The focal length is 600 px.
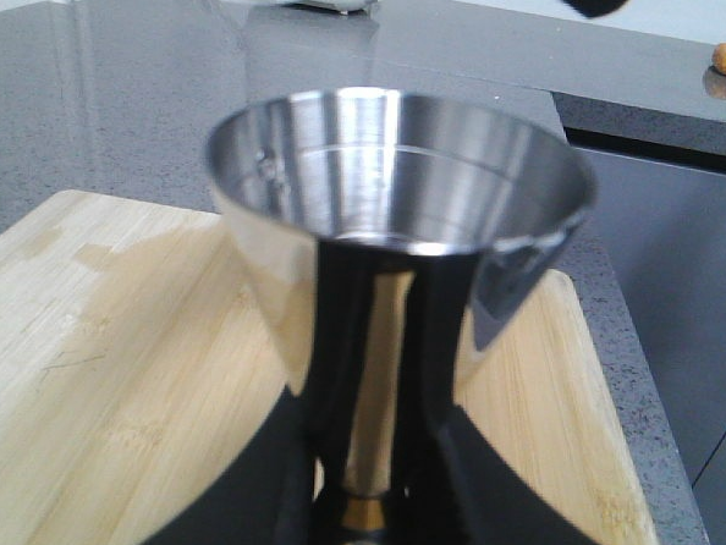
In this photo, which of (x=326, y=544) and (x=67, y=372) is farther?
(x=67, y=372)

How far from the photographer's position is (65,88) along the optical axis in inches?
19.78

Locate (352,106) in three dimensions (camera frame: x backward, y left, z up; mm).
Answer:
(-114, 2, 31)

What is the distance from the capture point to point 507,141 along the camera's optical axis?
10.9 cm

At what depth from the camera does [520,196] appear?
10.7cm

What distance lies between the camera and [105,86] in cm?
52.1

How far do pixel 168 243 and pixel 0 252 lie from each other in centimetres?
7.1

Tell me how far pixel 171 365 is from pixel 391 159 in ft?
0.478

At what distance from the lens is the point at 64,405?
20.8cm

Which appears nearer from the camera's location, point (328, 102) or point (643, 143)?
point (328, 102)

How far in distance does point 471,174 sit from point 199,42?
650 millimetres

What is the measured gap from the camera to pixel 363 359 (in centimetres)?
6.8

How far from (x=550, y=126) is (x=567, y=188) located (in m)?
0.541

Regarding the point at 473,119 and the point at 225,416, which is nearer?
the point at 473,119

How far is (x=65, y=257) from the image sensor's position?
277 mm

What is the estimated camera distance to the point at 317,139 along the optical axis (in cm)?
11.4

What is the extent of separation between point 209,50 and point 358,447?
25.94 inches

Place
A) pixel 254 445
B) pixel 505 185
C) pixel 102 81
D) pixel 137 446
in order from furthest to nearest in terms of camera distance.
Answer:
pixel 102 81 > pixel 137 446 > pixel 505 185 > pixel 254 445

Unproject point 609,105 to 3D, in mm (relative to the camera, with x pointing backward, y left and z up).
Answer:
(-704, -290, 196)

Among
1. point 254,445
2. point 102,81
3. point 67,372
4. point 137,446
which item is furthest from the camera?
point 102,81

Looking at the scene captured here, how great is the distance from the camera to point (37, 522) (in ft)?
0.567

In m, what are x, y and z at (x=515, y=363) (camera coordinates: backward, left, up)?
(-0.254, -0.064, -0.038)

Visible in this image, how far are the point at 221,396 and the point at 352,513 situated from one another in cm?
15.6
